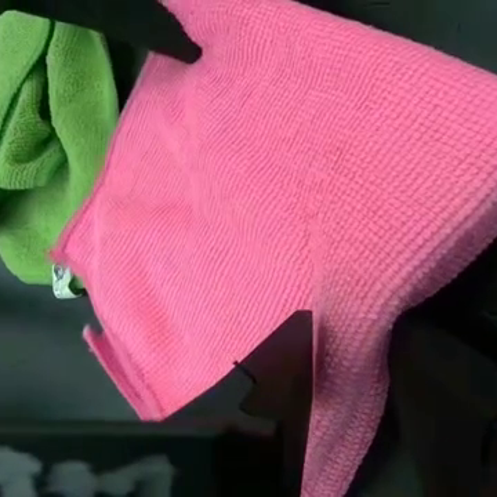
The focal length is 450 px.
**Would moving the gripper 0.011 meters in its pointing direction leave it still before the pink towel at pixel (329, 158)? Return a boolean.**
true

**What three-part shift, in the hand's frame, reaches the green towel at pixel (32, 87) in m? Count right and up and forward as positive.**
[-0.162, 0.054, 0.165]

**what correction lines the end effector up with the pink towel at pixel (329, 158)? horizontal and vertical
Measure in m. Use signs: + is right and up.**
[-0.004, 0.037]

